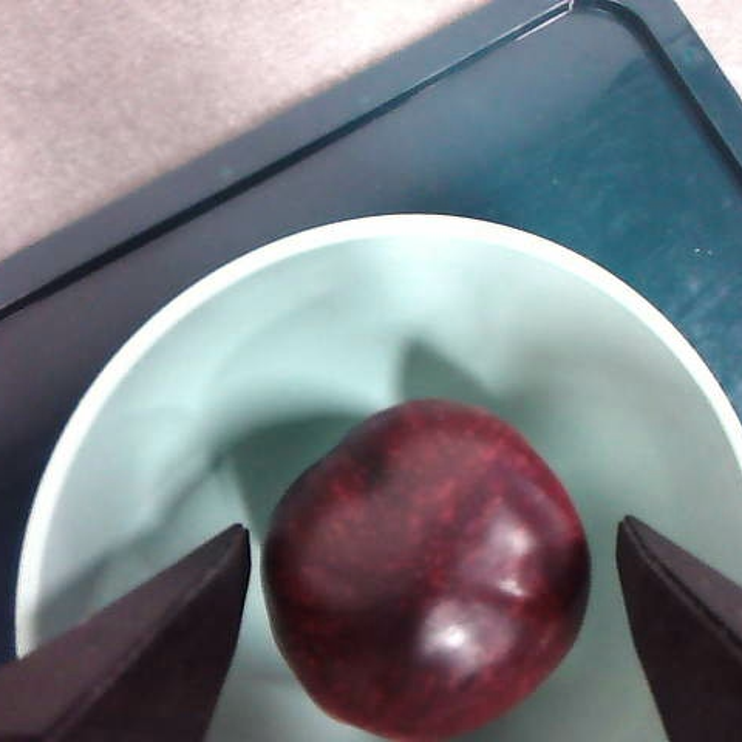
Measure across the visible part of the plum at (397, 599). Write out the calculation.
Actual span ≈ 5.5 cm
Opposite edges: (300, 682), (551, 469)
Span in pixels = √((551 − 300)² + (682 − 469)²) = 329 px
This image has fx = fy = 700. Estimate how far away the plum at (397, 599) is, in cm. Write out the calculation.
Distance from the camera = focal length × actual span / span in pixels = 700 × 5.5 / 329 = 11.7 cm
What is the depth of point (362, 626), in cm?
10.6
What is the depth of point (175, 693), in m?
0.095
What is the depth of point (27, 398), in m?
0.160
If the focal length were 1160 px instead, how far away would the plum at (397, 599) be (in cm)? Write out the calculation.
Distance from the camera = focal length × actual span / span in pixels = 1160 × 5.5 / 329 = 19.4 cm
